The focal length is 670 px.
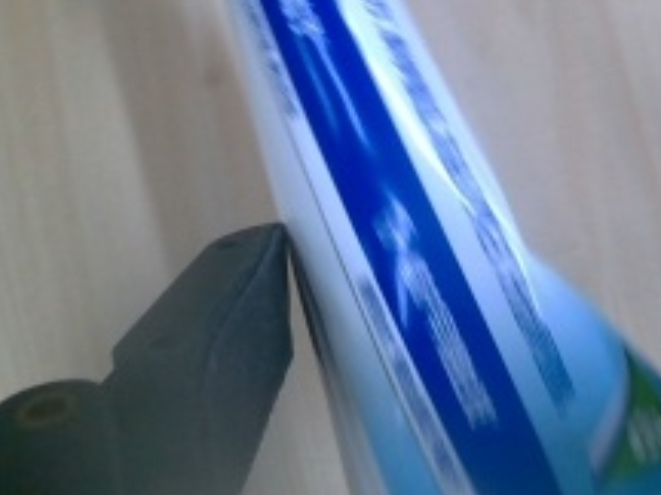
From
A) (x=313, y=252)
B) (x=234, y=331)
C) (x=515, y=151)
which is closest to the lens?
(x=234, y=331)

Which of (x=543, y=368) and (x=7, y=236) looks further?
(x=7, y=236)

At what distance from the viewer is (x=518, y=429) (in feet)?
0.288

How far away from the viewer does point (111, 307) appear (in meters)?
0.194

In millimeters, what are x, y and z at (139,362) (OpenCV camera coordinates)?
(-19, 11, 71)

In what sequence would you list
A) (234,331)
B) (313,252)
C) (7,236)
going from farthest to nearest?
1. (7,236)
2. (313,252)
3. (234,331)

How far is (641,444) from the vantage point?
0.087m

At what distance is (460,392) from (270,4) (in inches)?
2.40

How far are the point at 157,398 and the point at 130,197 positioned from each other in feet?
0.463

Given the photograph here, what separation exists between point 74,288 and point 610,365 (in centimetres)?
15.0

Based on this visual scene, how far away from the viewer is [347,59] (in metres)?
0.094

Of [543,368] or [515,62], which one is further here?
[515,62]

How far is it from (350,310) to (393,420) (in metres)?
0.016

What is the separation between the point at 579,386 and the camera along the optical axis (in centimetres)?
8.8

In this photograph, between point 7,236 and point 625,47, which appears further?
point 625,47

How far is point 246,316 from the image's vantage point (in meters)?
0.082

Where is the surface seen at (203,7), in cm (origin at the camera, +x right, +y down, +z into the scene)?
(-3.9, -7.5, 21.3)

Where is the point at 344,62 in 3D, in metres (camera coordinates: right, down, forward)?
(0.002, -0.026, 0.094)

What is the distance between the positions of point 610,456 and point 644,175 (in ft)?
0.525

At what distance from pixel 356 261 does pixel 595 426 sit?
0.040 m

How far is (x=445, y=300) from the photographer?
0.293 ft

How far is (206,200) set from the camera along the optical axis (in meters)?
0.202

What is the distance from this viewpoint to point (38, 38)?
206 millimetres
